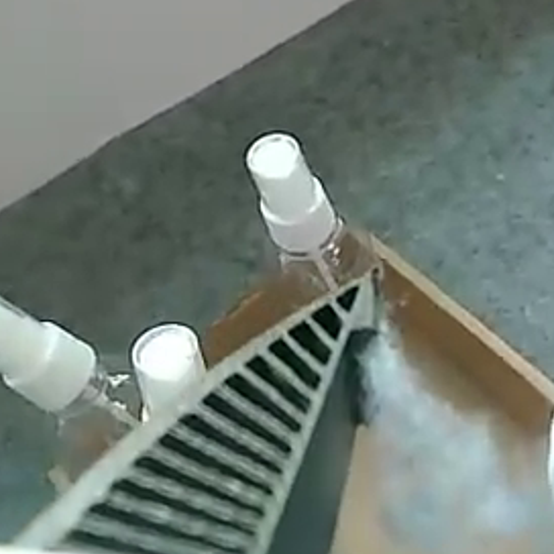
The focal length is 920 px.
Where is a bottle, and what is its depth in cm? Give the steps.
Location: (168, 359)
Edges: (136, 375), (204, 363)
Span in pixels = √((204 − 136)² + (375 − 363)²) = 69 px
Physical span ≈ 1.7 cm
Depth = focal length × physical span / span in pixels = 920 × 1.7 / 69 = 22.7 cm
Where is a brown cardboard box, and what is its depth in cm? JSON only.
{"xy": [461, 359], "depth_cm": 37.5}
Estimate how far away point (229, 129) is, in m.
0.50
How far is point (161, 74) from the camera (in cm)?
49.9
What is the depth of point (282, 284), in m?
0.39
